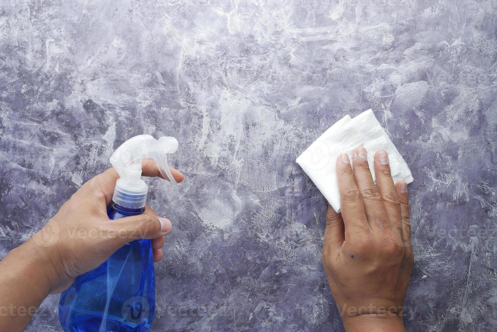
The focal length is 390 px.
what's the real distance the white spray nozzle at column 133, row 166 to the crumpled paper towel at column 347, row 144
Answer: about 26.8 cm
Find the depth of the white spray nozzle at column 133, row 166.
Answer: about 35.4 cm
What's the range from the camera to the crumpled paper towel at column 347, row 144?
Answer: about 49.1 cm
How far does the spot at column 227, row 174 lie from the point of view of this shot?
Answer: about 52.3 cm
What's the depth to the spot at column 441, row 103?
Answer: about 52.7 cm
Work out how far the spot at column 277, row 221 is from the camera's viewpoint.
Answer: about 52.4 cm
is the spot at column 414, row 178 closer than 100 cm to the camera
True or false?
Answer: true
